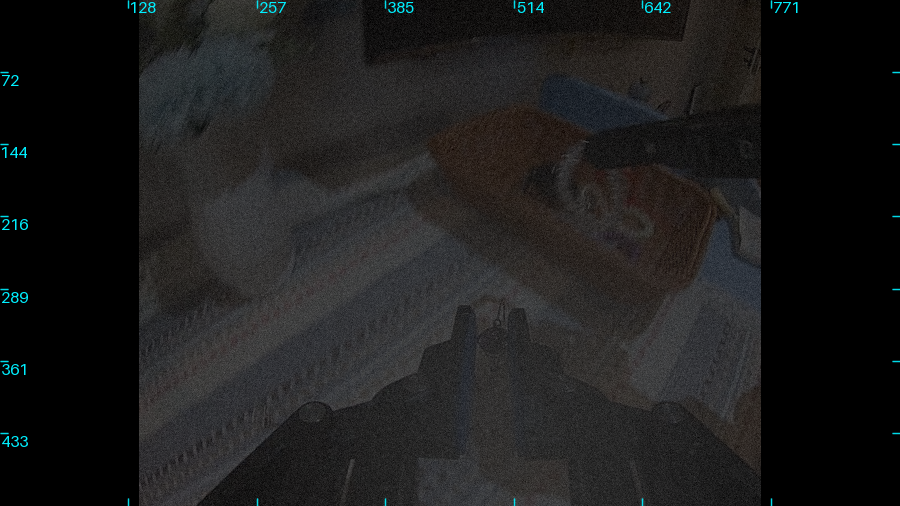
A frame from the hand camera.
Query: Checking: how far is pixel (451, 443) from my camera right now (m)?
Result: 0.070
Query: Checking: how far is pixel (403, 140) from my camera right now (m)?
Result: 0.444
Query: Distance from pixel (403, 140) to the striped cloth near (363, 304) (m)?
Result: 0.245
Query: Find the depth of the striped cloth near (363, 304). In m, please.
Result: 0.298
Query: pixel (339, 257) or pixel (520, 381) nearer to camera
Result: pixel (520, 381)
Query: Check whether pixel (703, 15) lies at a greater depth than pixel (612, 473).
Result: yes
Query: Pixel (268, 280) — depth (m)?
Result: 0.289
